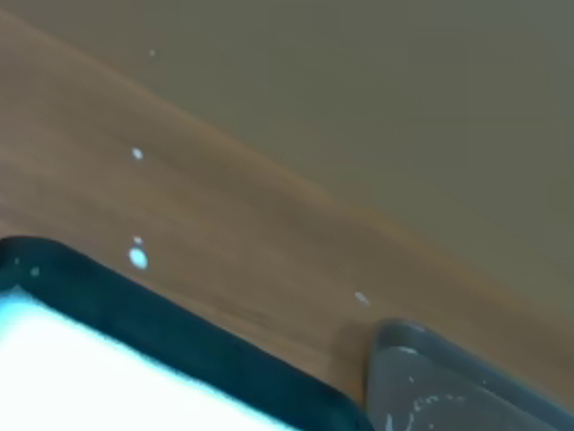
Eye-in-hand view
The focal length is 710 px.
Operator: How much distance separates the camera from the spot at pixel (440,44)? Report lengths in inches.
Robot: Depth: 22.2 inches.
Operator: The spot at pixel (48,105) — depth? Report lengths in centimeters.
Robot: The spot at pixel (48,105) sits about 49.9 centimeters away.
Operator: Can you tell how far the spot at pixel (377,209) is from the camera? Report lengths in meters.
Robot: About 0.638 meters from the camera.
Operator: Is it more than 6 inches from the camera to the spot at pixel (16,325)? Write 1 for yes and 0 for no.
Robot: 1
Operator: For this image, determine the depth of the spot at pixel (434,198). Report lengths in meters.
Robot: Looks like 0.629 meters.
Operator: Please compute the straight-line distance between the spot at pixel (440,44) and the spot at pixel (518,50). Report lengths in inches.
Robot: Just about 2.5 inches.
